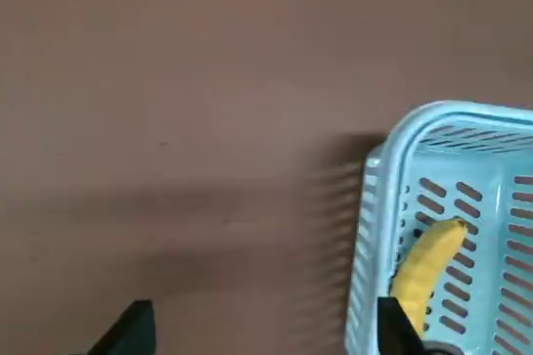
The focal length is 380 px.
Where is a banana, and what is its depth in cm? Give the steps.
Location: (428, 258)
Opposite edges: (402, 261), (438, 277)
Span in pixels = sqrt((438 - 402)^2 + (277 - 261)^2) = 39 px
True span ≈ 3.6 cm
Distance = focal length * true span / span in pixels = 380 * 3.6 / 39 = 35.1 cm
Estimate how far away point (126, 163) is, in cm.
38.2
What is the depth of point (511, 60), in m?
0.41
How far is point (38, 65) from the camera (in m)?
0.37
